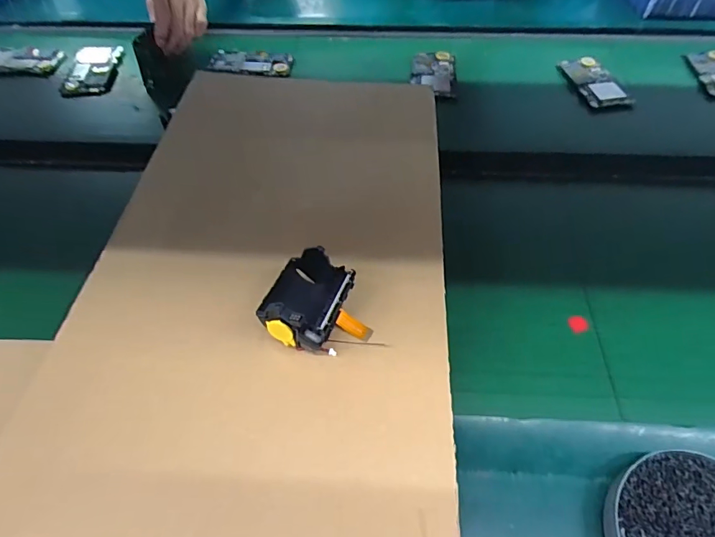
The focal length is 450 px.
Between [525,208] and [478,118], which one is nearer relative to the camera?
[525,208]

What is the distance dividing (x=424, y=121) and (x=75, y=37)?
59.7 cm

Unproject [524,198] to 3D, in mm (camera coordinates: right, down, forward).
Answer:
(192, -80, 515)

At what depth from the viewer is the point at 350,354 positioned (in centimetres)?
33.1

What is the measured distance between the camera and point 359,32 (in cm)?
75.4

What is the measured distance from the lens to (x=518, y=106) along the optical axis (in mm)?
621

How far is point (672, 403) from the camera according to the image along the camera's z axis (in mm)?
356

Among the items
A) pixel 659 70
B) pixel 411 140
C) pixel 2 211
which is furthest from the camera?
pixel 659 70

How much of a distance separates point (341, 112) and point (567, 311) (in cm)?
31.6

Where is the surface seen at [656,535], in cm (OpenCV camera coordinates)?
(19.9, 17.8, 28.6)

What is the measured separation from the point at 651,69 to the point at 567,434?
59.5 centimetres

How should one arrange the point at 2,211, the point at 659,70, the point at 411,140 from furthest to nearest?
the point at 659,70 > the point at 2,211 > the point at 411,140

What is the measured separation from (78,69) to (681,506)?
842 mm

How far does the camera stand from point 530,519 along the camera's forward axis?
0.998 ft

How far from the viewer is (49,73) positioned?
65.9 centimetres

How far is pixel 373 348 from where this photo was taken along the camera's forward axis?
0.336 meters

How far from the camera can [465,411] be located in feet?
1.176

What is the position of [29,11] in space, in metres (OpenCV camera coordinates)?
(-0.563, -0.440, 0.800)

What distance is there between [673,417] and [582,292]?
0.133 metres

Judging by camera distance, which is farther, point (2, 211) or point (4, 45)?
point (4, 45)

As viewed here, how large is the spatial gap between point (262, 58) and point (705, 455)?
0.706 metres

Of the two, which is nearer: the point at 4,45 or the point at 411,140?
the point at 411,140

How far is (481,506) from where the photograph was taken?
0.310 meters
